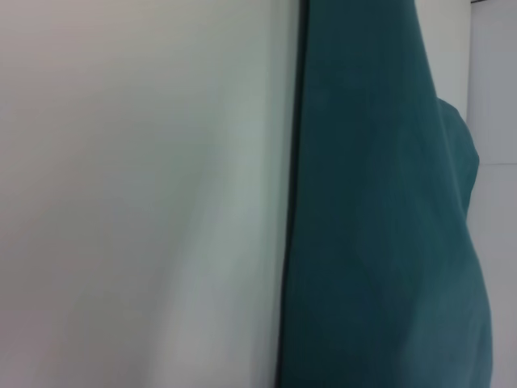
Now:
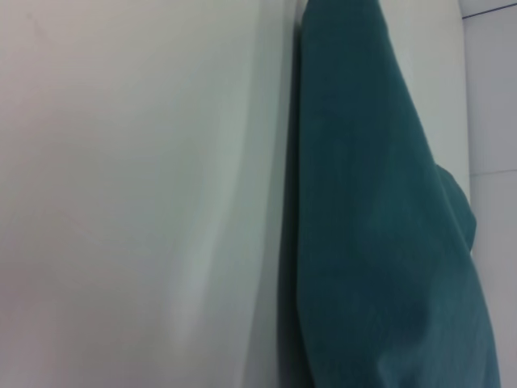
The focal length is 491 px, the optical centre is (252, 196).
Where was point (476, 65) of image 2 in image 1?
[481, 51]
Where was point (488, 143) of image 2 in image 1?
[486, 132]
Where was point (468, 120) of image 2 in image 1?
[468, 107]
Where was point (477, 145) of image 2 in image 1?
[474, 133]
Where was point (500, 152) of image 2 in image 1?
[498, 142]
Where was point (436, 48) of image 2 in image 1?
[444, 18]
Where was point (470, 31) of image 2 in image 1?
[479, 15]
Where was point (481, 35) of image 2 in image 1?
[490, 20]
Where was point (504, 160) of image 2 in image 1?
[501, 151]
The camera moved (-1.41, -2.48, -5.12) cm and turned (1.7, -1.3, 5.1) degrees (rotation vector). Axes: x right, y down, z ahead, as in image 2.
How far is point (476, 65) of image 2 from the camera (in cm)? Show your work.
Match in image 1: (481, 51)
Lens distortion: small
With the camera's turn undone = (481, 51) rotated by (-1.7, 1.3, -5.1) degrees = (479, 45)
Disparity in y = 45 − 65 = -20 px
Pixels from centre = 45 − 196 = -151 px
Depth = (focal length × move down − pixels from centre × move ahead) / disparity = (491 × (-2.48) − (-151) × (-5.12)) / (-20) = (-1217.68 − 773.12) / (-20) = -1990.8 / (-20) = 99.5 cm
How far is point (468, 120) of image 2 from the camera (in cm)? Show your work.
Match in image 1: (468, 107)
Lens distortion: small
With the camera's turn undone = (468, 107) rotated by (-1.7, 1.3, -5.1) degrees = (472, 102)
Disparity in y = 102 − 120 = -18 px
Pixels from centre = 102 − 196 = -94 px
Depth = (focal length × move down − pixels from centre × move ahead) / disparity = (491 × (-2.48) − (-94) × (-5.12)) / (-18) = (-1217.68 − 481.28) / (-18) = -1698.96 / (-18) = 94.4 cm
